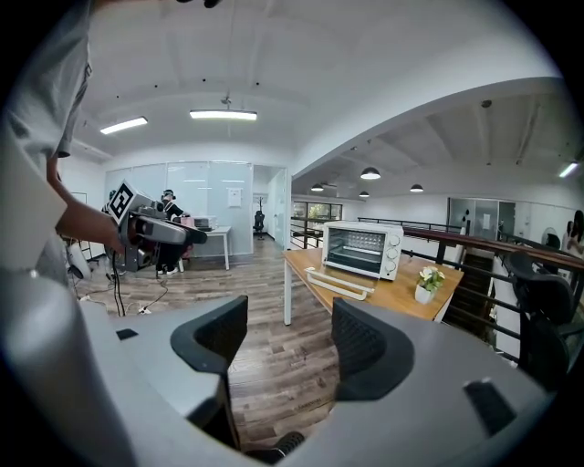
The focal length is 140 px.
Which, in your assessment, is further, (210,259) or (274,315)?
(210,259)

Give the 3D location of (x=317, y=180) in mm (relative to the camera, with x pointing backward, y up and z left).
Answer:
(-5825, 2215, -1084)

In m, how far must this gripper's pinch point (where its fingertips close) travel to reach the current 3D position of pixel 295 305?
1.67

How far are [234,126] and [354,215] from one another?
656.3 cm

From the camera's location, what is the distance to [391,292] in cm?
50.9

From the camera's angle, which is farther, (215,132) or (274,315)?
(215,132)

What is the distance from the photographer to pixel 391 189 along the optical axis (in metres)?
4.97

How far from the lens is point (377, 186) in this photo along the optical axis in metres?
5.50

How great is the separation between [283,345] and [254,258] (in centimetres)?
243.8

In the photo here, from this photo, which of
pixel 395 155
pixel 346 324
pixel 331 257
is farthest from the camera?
pixel 395 155

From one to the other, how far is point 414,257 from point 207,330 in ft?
4.61

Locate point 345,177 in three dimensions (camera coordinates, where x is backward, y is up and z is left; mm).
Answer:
(-5652, 2341, -2341)

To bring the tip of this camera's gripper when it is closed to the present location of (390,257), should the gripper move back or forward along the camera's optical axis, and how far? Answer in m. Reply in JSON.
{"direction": "forward", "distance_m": 0.465}

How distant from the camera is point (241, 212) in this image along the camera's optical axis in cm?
341.2

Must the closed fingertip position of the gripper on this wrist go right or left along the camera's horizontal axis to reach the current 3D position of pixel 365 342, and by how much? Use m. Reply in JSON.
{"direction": "right", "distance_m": 0.043}

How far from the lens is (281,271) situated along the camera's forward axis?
254.7 centimetres

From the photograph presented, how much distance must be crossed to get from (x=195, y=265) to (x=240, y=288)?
1.45 meters

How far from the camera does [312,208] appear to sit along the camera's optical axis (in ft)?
20.39

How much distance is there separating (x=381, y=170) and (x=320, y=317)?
18.874ft

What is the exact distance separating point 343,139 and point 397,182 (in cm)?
465.1

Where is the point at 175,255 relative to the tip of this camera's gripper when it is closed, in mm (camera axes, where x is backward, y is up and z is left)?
(-109, 3, 219)

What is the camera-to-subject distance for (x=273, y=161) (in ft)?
11.52

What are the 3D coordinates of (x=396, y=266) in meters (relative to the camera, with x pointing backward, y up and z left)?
(-0.561, -0.179, -0.503)

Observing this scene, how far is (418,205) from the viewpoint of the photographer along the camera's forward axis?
434.9 cm

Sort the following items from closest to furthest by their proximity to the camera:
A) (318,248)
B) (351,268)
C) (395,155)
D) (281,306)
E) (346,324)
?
(346,324) → (351,268) → (318,248) → (281,306) → (395,155)

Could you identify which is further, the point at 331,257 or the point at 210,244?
the point at 210,244

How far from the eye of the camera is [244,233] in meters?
3.48
